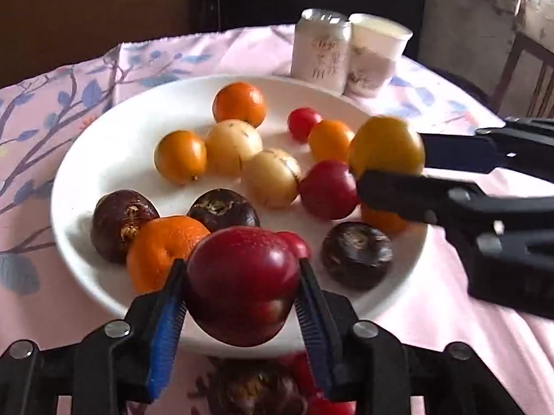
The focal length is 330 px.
If a person described the dark fruit at [252, 390] as being to the left of the orange at [159, 249] here, did they make an error?

yes

Dragging a cursor across the photo from the left edge to the right edge, which would it pass first, the dark fruit at [252, 390] or the orange at [159, 249]?

the orange

